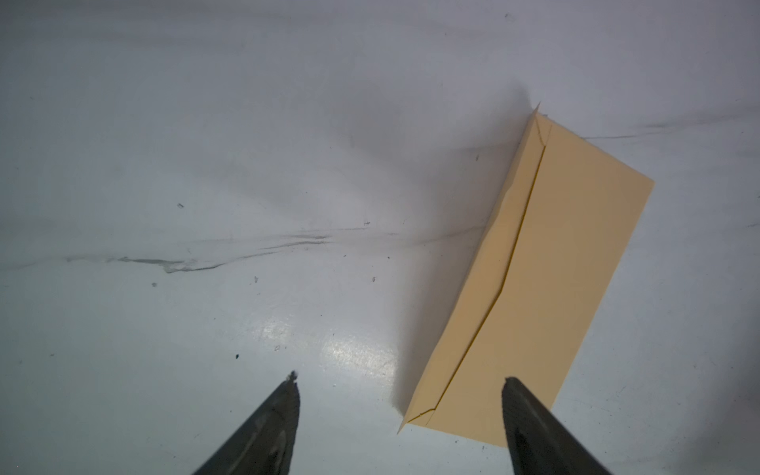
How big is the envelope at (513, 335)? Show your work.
True size ≈ 22.8 cm
Endpoints: (470, 438), (594, 146)
Size in the image = √((594 − 470)² + (438 − 146)²) = 317 px
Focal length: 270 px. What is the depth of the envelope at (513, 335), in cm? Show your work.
Distance from the camera = focal length × true size ÷ size in the image = 270 × 22.8 ÷ 317 = 19.4 cm
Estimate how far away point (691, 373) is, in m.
0.243
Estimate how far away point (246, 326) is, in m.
0.171
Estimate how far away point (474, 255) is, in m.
0.188
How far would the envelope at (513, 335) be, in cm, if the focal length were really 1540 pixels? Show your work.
Distance from the camera = focal length × true size ÷ size in the image = 1540 × 22.8 ÷ 317 = 110.8 cm
